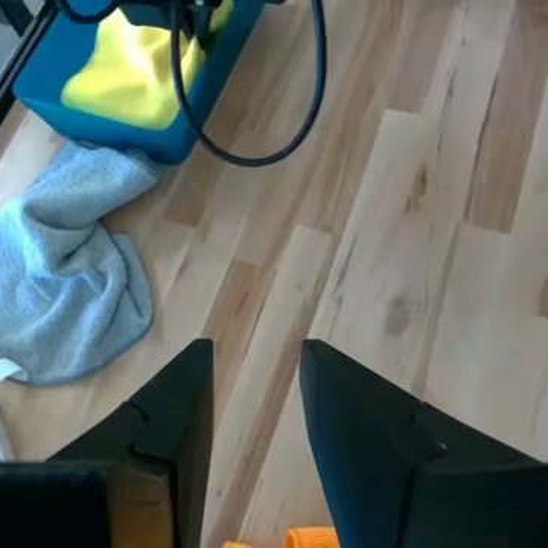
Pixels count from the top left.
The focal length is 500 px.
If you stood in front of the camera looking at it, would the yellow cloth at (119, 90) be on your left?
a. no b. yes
a.
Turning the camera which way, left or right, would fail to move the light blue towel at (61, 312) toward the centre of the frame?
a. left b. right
b.
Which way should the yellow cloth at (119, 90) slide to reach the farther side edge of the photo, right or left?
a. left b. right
b.
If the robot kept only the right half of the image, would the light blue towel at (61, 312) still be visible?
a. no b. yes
a.
